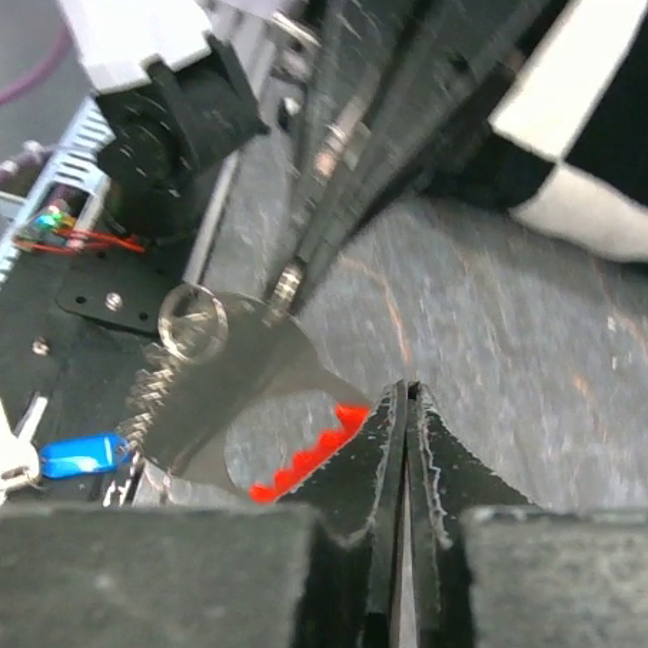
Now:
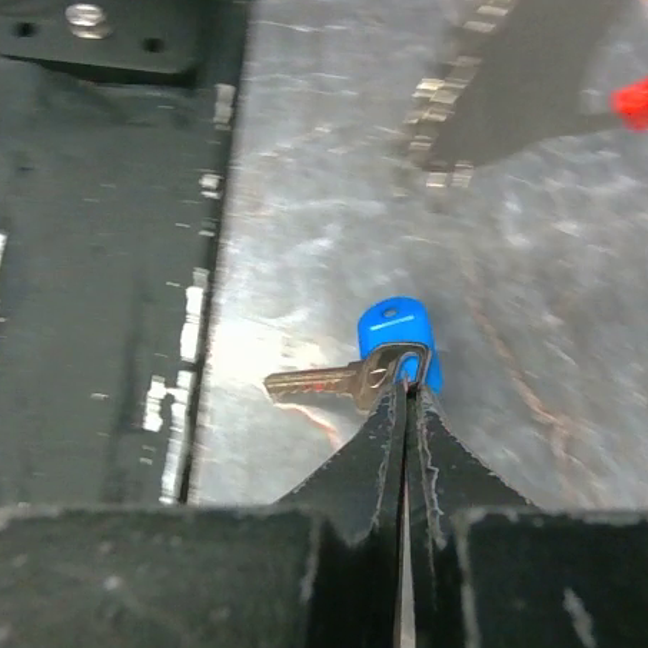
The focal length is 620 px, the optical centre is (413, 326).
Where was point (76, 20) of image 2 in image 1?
[109, 300]
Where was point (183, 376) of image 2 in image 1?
[128, 482]
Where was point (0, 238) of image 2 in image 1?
[45, 400]
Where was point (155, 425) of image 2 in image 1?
[109, 505]
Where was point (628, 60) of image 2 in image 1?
[383, 354]
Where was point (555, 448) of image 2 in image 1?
hidden
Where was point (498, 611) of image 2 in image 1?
on the gripper
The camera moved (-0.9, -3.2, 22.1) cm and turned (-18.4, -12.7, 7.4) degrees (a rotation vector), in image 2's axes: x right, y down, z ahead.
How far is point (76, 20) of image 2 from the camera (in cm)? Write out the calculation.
Same point in image 1: (109, 300)
Lens distortion: small
Corrected for the turn = (109, 300) rotated by (18.4, 12.7, -7.4) degrees = (240, 132)
Parallax in x = 240 - 76 = 164 px
Pixels from centre = 240 - 413 = -173 px
Depth = (focal length × move right - pixels from centre × move ahead) / parallax = (620 × (-0.9) - (-173) × 22.1) / 164 = (-558 - (-3823.3)) / 164 = 3265.3 / 164 = 19.9 cm
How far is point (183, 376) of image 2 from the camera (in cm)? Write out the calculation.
Same point in image 1: (128, 482)
Lens distortion: small
Corrected for the turn = (128, 482) rotated by (18.4, 12.7, -7.4) degrees = (296, 299)
Parallax in x = 296 - 183 = 113 px
Pixels from centre = 296 - 413 = -117 px
Depth = (focal length × move right - pixels from centre × move ahead) / parallax = (620 × (-0.9) - (-117) × 22.1) / 113 = (-558 - (-2585.7)) / 113 = 2027.7 / 113 = 17.9 cm
